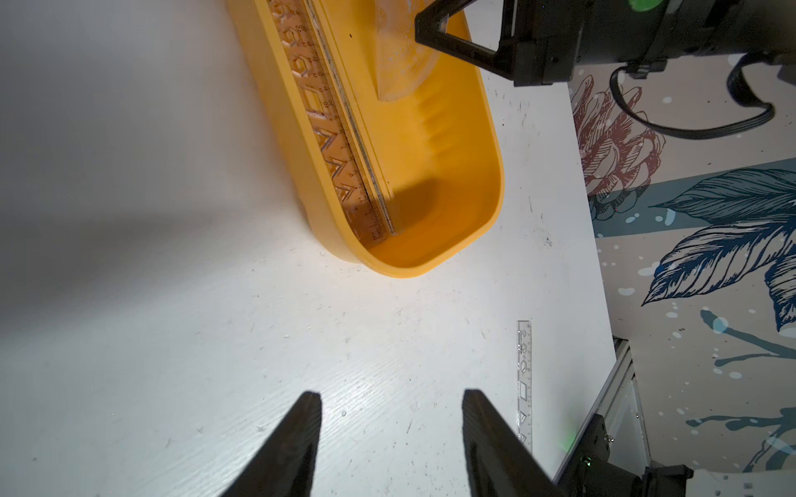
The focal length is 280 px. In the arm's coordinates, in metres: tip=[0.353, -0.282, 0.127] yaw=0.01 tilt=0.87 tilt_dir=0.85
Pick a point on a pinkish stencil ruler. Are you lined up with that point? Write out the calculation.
Pinkish stencil ruler: pixel (328, 121)
Where the gripper would land if it went straight down: (287, 346)
Error right in the picture ≈ 0.022 m
Error up in the picture ≈ 0.152 m
Picture right, in the arm's axes = (cos(yaw), sin(yaw)) = (cos(0.01), sin(0.01)) = (1.000, 0.010)
Picture up, in the arm's axes = (-sin(yaw), cos(yaw)) = (-0.010, 1.000)
Move = error right * picture right + error up * picture up = 0.022 * (1.000, 0.010) + 0.152 * (-0.010, 1.000) = (0.020, 0.152) m
New position = tip + move = (0.353, -0.282) + (0.020, 0.152) = (0.373, -0.130) m
Distance to move = sqrt(0.020^2 + 0.152^2) = 0.153 m
Lined up (within 0.02 m)? 0.153 >= 0.02, so no
